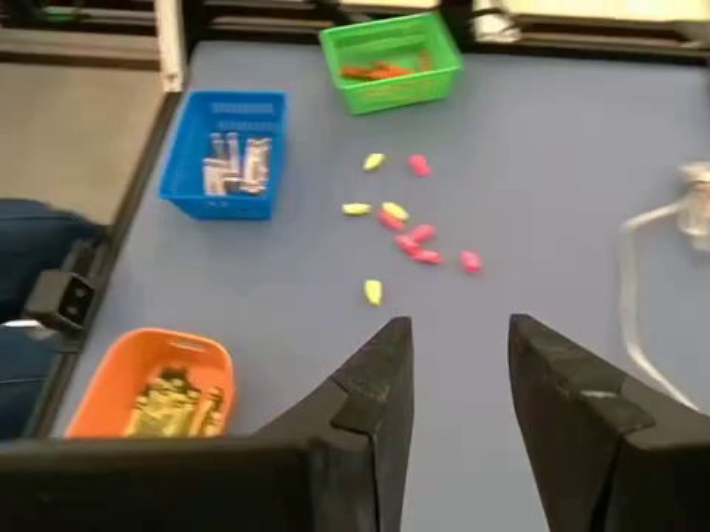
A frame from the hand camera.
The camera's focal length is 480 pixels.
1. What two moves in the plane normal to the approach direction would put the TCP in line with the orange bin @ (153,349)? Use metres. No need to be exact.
0.24 m to the left and 0.16 m down.
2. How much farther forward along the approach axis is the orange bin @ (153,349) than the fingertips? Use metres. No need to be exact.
Approx. 0.27 m.
